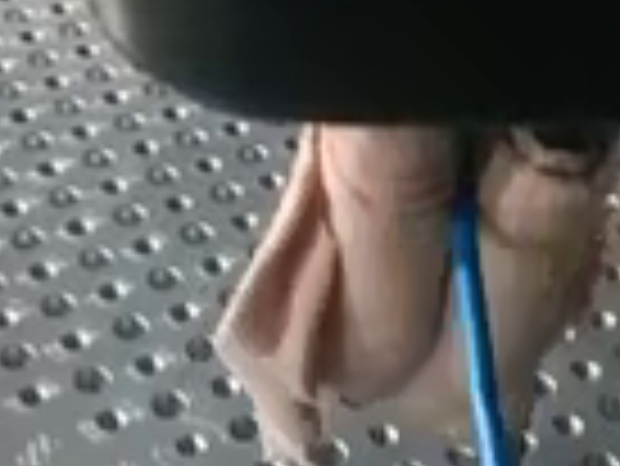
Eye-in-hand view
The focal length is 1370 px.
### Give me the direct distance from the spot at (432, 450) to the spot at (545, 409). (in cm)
I'd say 3.1 centimetres.

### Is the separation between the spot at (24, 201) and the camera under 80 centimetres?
Yes

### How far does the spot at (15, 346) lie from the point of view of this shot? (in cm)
Roughly 33.7 centimetres.

